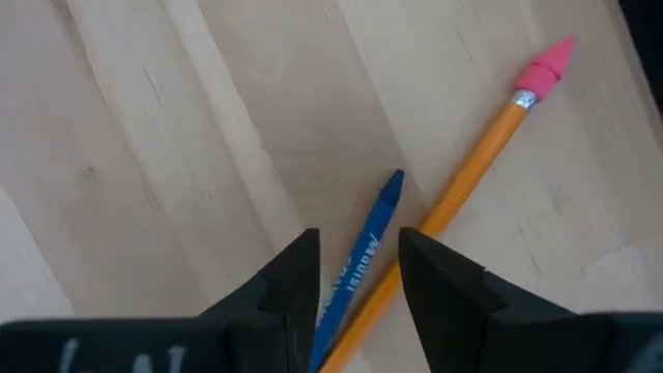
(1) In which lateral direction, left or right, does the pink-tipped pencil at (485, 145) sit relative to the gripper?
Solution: right
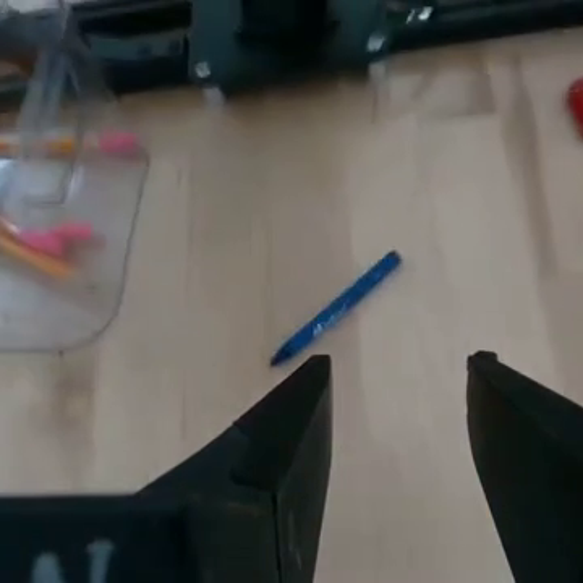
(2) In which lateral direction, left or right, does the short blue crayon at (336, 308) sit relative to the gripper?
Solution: left
